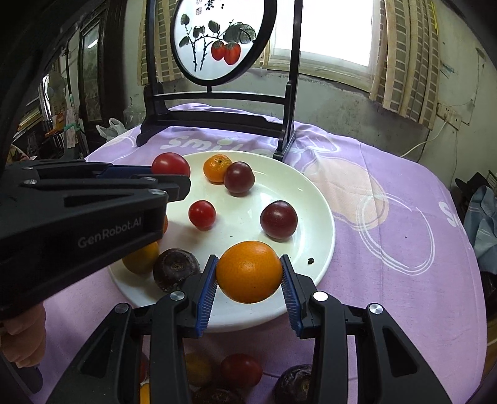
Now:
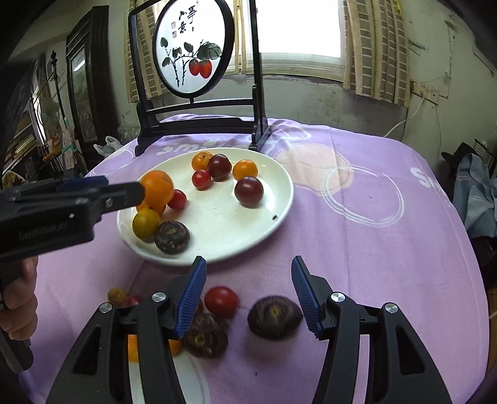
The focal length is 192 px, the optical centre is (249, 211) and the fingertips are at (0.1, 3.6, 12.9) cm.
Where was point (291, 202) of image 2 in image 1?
[333, 245]
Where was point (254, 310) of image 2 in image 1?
[282, 383]
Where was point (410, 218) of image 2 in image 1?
[438, 263]
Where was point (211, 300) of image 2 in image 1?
[230, 371]
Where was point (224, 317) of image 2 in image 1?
[243, 384]
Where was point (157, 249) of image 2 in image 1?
[155, 287]
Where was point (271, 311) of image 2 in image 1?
[302, 386]
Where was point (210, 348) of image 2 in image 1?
out of view
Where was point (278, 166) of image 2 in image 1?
[314, 189]
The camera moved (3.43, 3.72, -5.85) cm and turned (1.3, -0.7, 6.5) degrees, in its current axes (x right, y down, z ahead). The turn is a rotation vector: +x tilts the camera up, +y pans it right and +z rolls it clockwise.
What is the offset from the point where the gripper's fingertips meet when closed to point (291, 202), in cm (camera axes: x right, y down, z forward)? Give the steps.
Same point in image 1: (333, 245)
Lens distortion: too large to triangulate
Depth by eye ≈ 22.1 cm
Right of the camera = (x − centre x) × depth ÷ focal length = (291 − 249) × 22.1 ÷ 192 = 4.8 cm
Down from the camera = (y − centre y) × depth ÷ focal length = (202 − 211) × 22.1 ÷ 192 = -1.0 cm
Offset = (right, down, depth) − fingertips = (4.8, -1.0, 22.1) − (0.1, 3.6, 12.9) = (4.7, -4.6, 9.2) cm
If I closed now, would that point be between the fingertips? no
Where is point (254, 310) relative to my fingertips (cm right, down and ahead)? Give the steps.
Same point in image 1: (282, 383)
Lens distortion: too large to triangulate
Depth by eye ≈ 14.8 cm
Right of the camera ≈ 0.4 cm
Down from the camera ≈ 8.4 cm
Offset = (right, down, depth) − fingertips = (0.4, 8.4, 14.8) − (0.1, 3.6, 12.9) = (0.3, 4.8, 1.9) cm
If I closed now, would that point be between the fingertips? no
